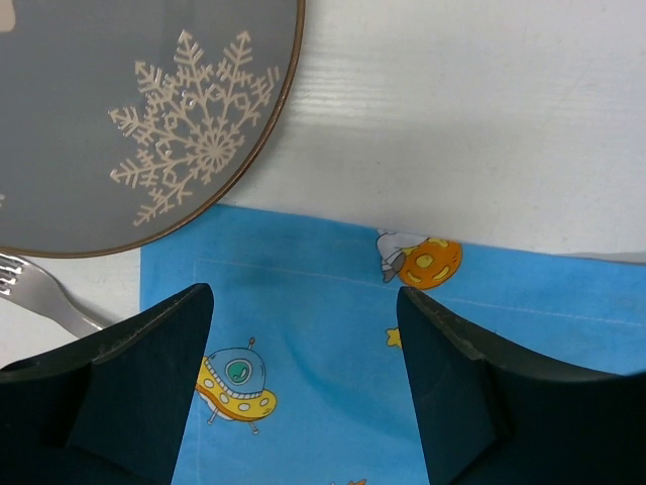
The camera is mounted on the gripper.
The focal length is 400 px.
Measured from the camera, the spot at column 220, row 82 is 16.8 centimeters away.
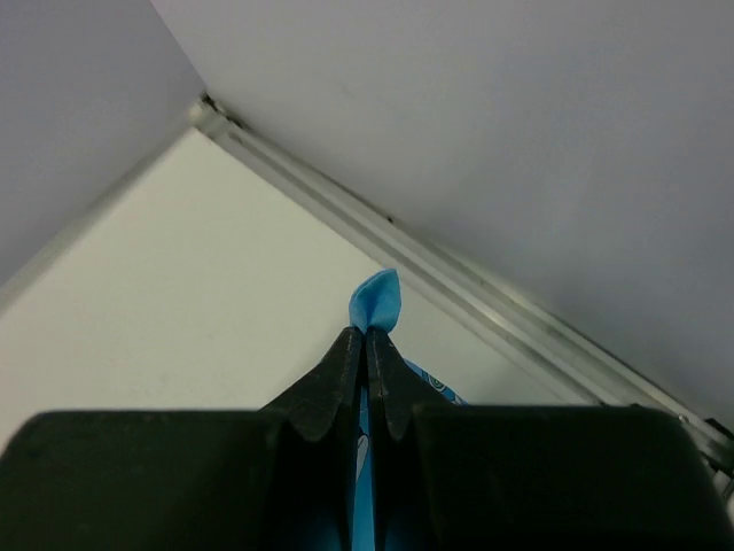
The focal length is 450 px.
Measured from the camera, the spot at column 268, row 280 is 50.2 centimeters away.
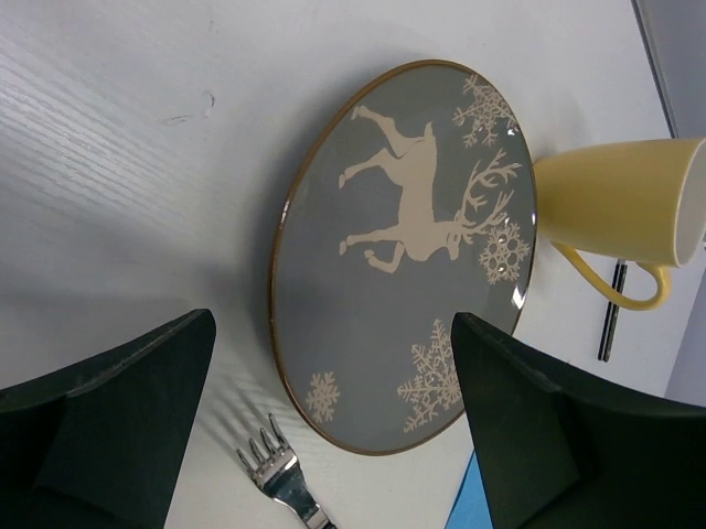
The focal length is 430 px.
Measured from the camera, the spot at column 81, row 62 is 13.5 centimeters away.
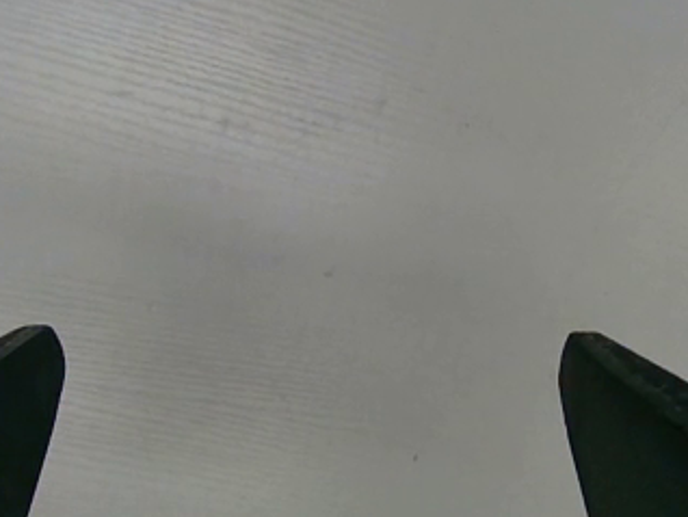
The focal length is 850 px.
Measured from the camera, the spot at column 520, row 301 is 37.5 centimeters away.
